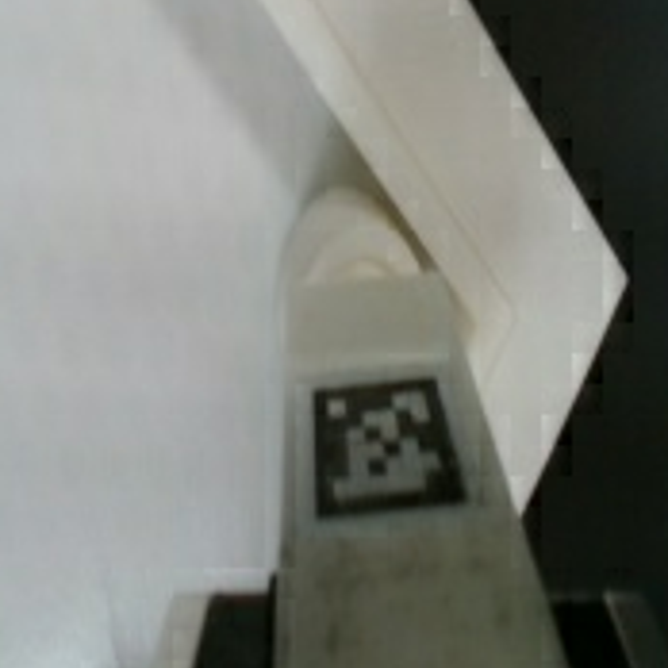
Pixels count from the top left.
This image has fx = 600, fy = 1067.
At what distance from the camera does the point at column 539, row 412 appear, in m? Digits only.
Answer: 0.142
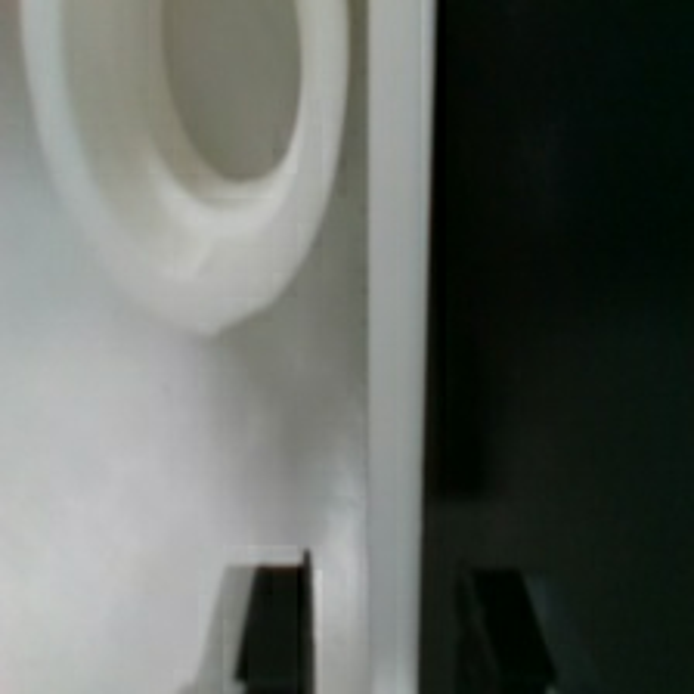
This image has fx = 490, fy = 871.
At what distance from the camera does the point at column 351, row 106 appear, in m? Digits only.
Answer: 0.076
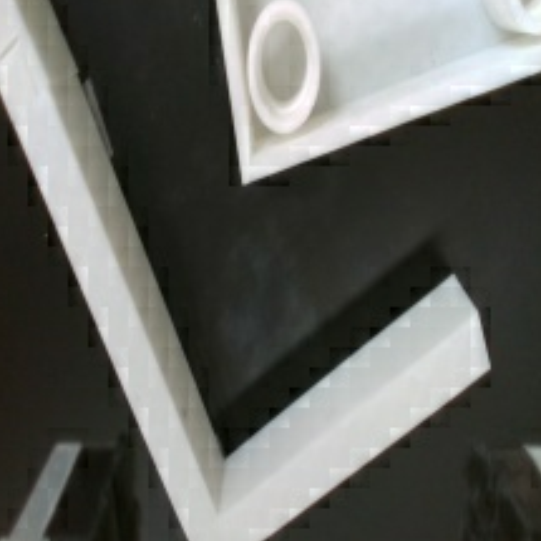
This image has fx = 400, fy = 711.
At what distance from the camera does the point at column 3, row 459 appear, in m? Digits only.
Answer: 0.252
